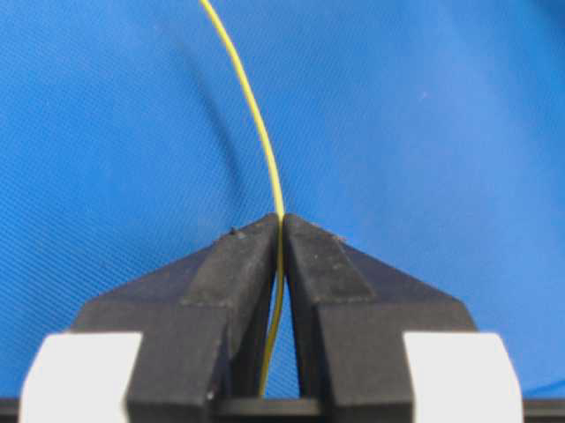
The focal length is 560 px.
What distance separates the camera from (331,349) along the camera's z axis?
0.069 metres

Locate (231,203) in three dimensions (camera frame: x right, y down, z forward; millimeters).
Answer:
(-12, -1, 167)

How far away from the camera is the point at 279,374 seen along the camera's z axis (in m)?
0.159

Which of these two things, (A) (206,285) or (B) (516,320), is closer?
(A) (206,285)

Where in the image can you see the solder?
[254,115]

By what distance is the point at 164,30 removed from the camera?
0.179 meters

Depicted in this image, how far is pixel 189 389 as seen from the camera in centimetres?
6.3

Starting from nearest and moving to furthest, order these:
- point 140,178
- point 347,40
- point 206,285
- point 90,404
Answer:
point 90,404
point 206,285
point 140,178
point 347,40

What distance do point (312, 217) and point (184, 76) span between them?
0.060 m

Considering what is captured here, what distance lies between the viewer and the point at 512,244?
0.179 meters

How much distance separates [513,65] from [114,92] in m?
0.138

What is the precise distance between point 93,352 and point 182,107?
116mm

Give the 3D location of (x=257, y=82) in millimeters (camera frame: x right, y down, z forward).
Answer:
(-5, -40, 178)

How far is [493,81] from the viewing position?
0.196 m

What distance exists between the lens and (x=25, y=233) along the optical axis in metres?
0.155

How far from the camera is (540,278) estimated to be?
17.7cm

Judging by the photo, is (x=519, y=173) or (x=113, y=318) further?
(x=519, y=173)
